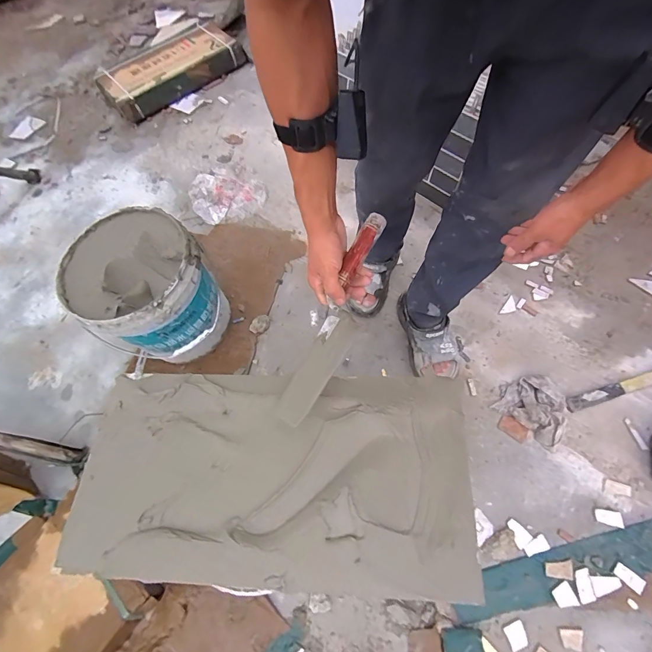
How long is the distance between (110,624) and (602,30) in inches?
49.22

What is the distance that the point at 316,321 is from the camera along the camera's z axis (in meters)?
1.112

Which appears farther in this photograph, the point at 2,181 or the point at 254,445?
the point at 2,181

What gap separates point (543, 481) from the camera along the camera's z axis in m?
0.844

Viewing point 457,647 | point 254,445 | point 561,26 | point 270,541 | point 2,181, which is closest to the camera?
point 561,26

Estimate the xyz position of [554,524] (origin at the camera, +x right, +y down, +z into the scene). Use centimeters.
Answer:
(50.7, 44.0, 80.3)

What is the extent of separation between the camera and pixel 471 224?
0.697 m

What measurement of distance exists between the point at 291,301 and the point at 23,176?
3.840 ft

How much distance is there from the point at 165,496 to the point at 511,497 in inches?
28.94

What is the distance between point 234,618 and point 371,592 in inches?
19.93

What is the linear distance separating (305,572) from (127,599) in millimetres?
547

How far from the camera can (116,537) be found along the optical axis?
54.5 centimetres

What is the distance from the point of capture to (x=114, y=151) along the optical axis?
1494 millimetres

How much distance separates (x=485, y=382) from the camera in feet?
3.119

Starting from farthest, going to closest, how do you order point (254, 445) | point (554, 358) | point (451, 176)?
point (451, 176) > point (554, 358) > point (254, 445)

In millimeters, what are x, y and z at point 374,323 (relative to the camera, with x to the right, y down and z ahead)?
(144, -7, 1074)

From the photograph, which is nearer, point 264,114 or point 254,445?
point 254,445

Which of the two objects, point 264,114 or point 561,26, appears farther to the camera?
point 264,114

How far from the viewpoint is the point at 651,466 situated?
2.714ft

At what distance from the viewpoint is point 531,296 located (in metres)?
1.045

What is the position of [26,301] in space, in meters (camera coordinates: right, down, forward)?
(-0.975, -0.083, 1.215)

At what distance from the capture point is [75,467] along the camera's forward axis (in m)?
0.961

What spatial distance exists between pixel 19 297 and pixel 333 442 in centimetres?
123.7
